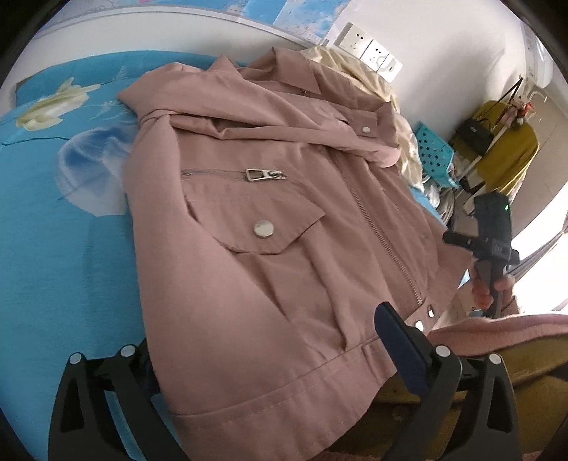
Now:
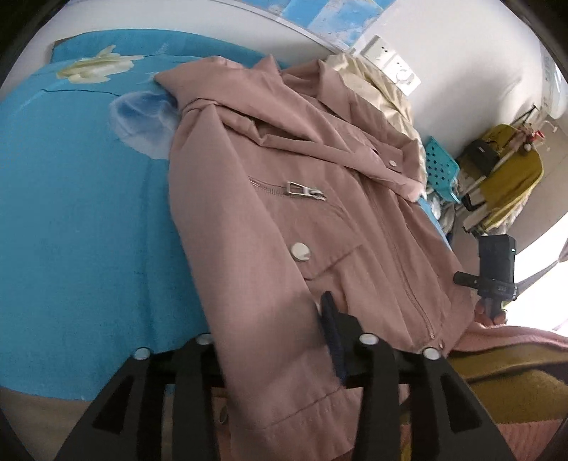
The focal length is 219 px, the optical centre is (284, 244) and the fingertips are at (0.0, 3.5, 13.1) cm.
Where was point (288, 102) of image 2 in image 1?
[245, 94]
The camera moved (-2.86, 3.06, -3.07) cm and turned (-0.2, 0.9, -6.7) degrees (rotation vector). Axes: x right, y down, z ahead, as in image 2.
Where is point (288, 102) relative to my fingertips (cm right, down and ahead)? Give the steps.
Same point in image 1: (245, 94)
Lens distortion: too large to triangulate
Depth ~ 21.2 cm
Right of the camera ~ 0.4 cm
Down from the camera ~ -16.3 cm
From the fingertips = (right, down, depth) - fingertips = (0.4, -16.3, 21.2) - (0.0, 3.5, 13.1) = (0.4, -19.8, 8.1) cm
Between the fingers? no
